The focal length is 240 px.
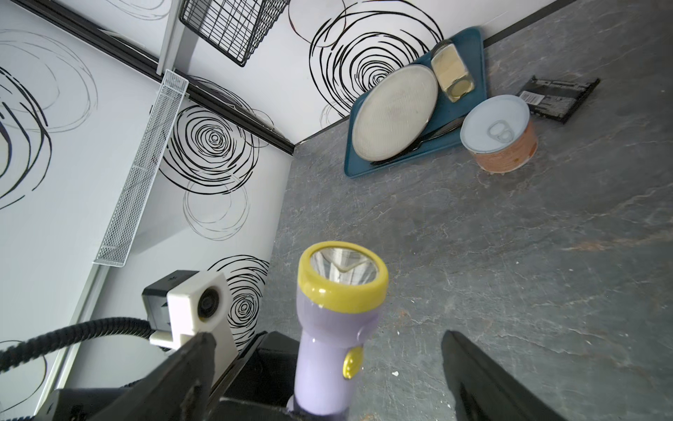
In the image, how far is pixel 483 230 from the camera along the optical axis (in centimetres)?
33.0

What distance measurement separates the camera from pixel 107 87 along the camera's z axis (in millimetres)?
578

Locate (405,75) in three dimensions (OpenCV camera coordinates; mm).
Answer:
(161, -264, 499)

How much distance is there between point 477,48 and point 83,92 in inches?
33.27

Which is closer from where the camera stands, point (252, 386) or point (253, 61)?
point (252, 386)

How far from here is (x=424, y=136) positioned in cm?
43.8

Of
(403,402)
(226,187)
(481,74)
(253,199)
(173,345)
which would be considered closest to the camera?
(173,345)

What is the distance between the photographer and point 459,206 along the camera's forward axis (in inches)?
14.36

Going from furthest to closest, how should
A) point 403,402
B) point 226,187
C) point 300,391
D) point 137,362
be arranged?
point 226,187 > point 137,362 > point 403,402 > point 300,391

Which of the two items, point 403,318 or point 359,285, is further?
point 403,318

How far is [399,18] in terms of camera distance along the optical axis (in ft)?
1.448

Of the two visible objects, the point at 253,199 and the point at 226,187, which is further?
the point at 253,199

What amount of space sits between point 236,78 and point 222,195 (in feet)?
1.062

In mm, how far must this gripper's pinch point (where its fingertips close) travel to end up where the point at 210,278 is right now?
109

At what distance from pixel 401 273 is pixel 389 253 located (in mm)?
40

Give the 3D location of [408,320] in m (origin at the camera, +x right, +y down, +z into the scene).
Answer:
(0.125, 0.163, 0.371)

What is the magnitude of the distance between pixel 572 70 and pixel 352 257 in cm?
40.3

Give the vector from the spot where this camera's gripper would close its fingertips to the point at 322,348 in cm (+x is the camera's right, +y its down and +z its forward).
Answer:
(-0.4, 1.3, 2.0)

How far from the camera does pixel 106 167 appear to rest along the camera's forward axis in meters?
0.563

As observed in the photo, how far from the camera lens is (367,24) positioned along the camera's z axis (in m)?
0.463

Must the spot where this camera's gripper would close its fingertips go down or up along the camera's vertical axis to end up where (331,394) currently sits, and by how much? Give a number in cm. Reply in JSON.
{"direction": "down", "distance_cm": 3.9}

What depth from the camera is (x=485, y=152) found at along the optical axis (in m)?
0.298

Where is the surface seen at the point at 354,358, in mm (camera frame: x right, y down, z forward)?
(13, 70, 118)

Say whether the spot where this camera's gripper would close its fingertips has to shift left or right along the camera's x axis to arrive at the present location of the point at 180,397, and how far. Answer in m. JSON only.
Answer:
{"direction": "left", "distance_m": 0.048}

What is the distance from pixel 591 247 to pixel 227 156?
0.814m

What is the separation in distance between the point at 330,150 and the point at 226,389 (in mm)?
591

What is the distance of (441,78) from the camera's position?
0.402m
